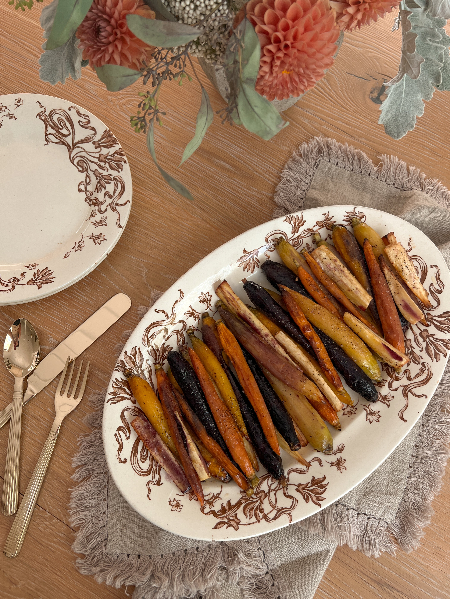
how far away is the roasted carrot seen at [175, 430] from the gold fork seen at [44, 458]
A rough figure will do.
about 133 millimetres
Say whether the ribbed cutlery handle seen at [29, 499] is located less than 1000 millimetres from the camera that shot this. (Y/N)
Y
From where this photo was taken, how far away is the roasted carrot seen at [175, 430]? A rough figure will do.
about 512 millimetres
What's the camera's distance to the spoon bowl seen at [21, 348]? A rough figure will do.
about 551 millimetres
